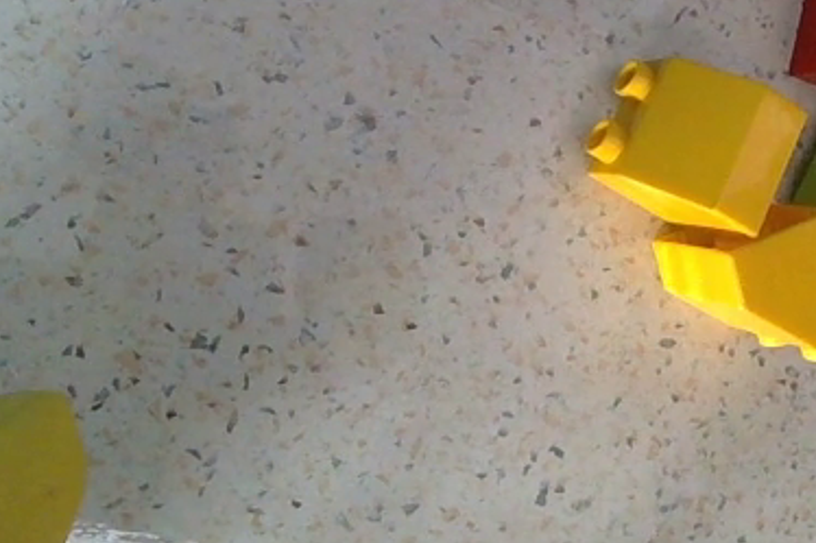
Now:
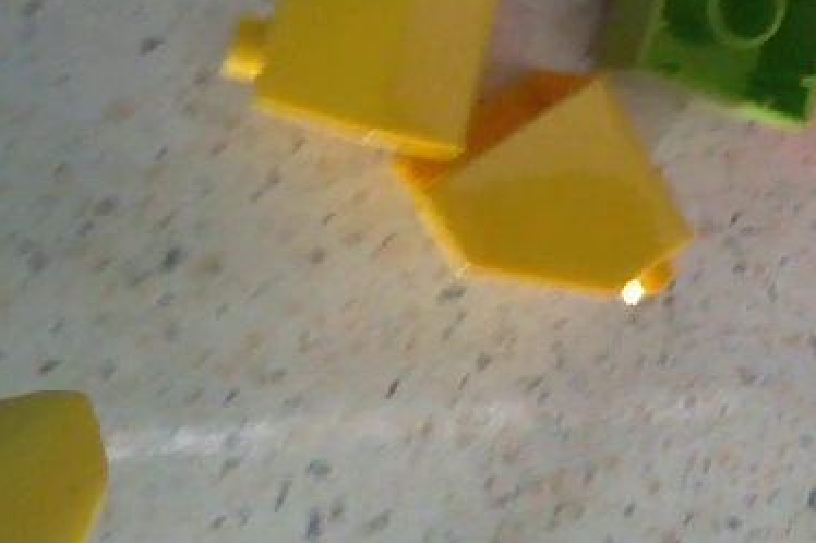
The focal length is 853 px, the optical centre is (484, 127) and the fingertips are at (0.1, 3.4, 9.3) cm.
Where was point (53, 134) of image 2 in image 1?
[461, 165]
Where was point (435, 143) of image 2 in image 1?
[740, 225]
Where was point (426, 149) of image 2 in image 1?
[733, 228]
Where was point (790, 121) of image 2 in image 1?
out of view
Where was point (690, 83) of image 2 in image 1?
out of view
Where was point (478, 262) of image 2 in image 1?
[747, 307]
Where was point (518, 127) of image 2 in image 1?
[787, 227]
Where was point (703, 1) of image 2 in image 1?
out of view
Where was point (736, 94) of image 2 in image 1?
out of view
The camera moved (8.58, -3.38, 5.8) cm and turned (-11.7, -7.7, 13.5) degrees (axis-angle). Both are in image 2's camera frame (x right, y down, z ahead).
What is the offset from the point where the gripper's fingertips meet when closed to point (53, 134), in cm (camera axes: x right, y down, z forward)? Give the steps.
In image 1: (461, 165)
Lens distortion: small
Without the rotation = (461, 165) rotated by (11.7, 7.7, -13.5) degrees = (565, -19)
Parallax in x = 565 - 53 = 512 px
Pixels from centre = 565 - 484 = 81 px
Depth = (focal length × move right - pixels from centre × move ahead) / parallax = (853 × 8.58 - 81 × 5.8) / 512 = (7318.74 - 469.8) / 512 = 6848.94 / 512 = 13.4 cm
Right of the camera = (x - centre x) × depth / focal length = (53 - 484) × 13.4 / 853 = -6.8 cm
Down from the camera = (y - centre y) × depth / focal length = (134 - 127) × 13.4 / 853 = 0.1 cm
Offset = (right, down, depth) - fingertips = (-6.8, 0.1, 13.4) - (0.1, 3.4, 9.3) = (-6.9, -3.3, 4.1) cm
If I closed now, would that point be between the fingertips? no
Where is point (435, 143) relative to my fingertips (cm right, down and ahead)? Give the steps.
In image 1: (740, 225)
Lens distortion: small
Without the rotation = (740, 225) rotated by (11.7, 7.7, -13.5) degrees = (868, -28)
Parallax in x = 868 - 435 = 433 px
Pixels from centre = 868 - 484 = 384 px
Depth = (focal length × move right - pixels from centre × move ahead) / parallax = (853 × 8.58 - 384 × 5.8) / 433 = (7318.74 - 2227.2) / 433 = 5091.54 / 433 = 11.8 cm
Right of the camera = (x - centre x) × depth / focal length = (435 - 484) × 11.8 / 853 = -0.7 cm
Down from the camera = (y - centre y) × depth / focal length = (143 - 127) × 11.8 / 853 = 0.2 cm
Offset = (right, down, depth) - fingertips = (-0.7, 0.2, 11.8) - (0.1, 3.4, 9.3) = (-0.8, -3.2, 2.5) cm
If I closed now, would that point be between the fingertips? no
